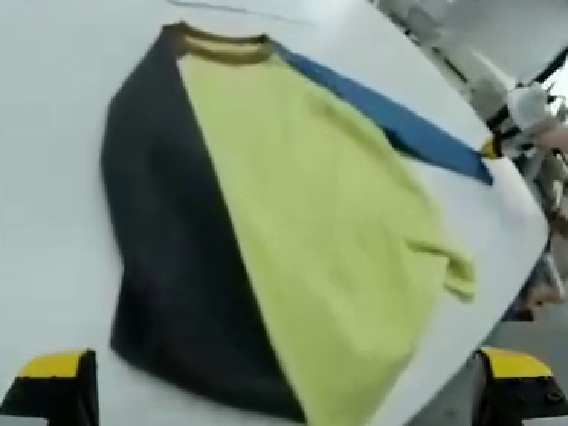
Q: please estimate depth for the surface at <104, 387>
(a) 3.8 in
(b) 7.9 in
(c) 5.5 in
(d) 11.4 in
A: (c) 5.5 in
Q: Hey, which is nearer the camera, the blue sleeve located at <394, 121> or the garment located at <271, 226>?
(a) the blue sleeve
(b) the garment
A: (b) the garment
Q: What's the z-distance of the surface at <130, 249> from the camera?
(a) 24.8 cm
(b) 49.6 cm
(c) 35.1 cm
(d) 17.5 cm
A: (d) 17.5 cm
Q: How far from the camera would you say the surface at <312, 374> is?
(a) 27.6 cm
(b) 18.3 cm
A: (b) 18.3 cm
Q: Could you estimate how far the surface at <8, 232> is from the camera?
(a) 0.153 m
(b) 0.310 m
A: (a) 0.153 m
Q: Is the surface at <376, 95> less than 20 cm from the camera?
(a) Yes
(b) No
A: (b) No
